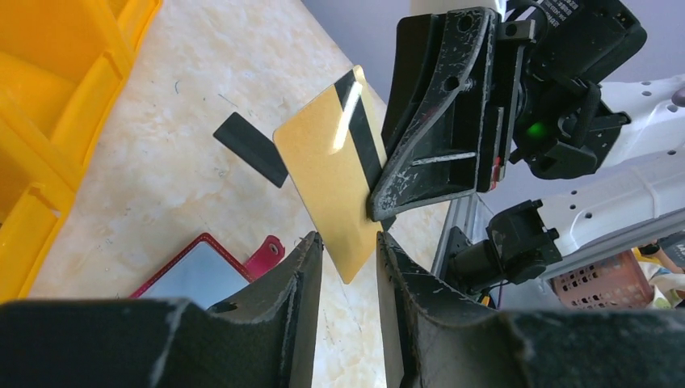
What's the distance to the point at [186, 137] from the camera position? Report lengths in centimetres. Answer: 32
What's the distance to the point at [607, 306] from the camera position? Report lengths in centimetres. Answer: 75
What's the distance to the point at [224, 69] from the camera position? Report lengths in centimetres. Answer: 40
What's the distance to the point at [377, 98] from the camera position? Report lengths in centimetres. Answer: 69
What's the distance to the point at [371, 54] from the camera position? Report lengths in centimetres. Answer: 74
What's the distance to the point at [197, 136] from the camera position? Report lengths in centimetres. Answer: 33
